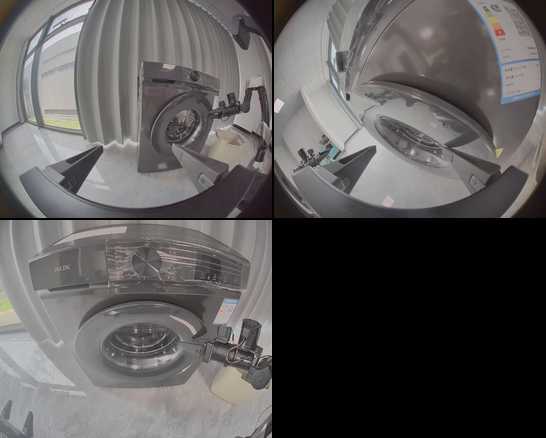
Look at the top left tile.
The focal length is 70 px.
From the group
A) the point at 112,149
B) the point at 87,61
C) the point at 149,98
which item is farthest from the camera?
the point at 112,149

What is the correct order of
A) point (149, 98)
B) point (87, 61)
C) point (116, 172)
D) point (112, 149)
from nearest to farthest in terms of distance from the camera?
point (149, 98)
point (116, 172)
point (87, 61)
point (112, 149)

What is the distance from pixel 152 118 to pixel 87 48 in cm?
94.6

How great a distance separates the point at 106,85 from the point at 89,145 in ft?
2.641

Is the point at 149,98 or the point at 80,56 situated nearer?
the point at 149,98

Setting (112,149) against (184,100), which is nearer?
(184,100)

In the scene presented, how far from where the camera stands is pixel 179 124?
1.570ft

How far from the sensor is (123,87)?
2.417ft

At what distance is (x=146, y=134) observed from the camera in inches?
16.16

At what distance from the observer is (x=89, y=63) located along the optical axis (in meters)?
0.629

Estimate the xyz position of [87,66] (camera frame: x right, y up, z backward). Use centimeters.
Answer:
(-51.8, 45.4, -63.1)

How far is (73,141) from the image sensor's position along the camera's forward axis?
0.825 m

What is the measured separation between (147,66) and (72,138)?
1.375 metres

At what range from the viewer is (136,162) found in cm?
64.9

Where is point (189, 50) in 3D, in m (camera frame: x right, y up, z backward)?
(0.657, 0.711, -0.609)

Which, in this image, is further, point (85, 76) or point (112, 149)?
point (112, 149)

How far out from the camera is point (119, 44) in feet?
1.866

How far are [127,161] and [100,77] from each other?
89.3cm

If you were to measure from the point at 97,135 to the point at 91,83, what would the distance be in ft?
2.102

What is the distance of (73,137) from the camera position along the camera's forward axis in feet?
3.017

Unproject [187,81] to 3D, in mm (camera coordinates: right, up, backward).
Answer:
(273, 141, -323)

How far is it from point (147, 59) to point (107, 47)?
17.33 inches

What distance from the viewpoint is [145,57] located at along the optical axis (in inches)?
26.59
